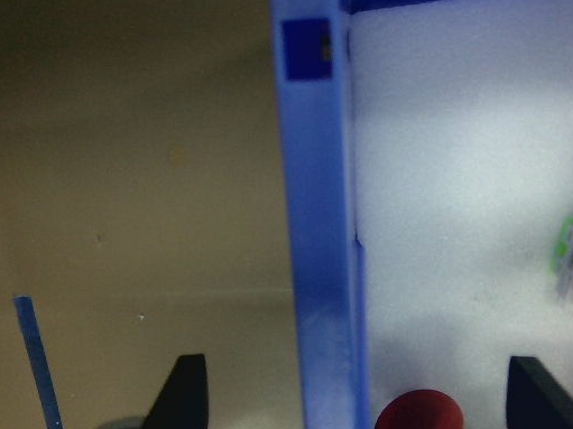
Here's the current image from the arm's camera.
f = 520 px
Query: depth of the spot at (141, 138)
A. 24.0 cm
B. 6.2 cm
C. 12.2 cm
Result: A
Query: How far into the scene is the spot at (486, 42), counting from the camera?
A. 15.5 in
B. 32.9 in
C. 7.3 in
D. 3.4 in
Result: C
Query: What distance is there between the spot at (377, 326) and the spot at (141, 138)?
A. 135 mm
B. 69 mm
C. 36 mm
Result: A
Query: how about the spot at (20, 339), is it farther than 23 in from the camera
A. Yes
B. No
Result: B
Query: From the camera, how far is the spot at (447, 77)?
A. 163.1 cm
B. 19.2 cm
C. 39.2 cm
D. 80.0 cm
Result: B
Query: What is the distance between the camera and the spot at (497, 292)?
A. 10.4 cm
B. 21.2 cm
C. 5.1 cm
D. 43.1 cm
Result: B
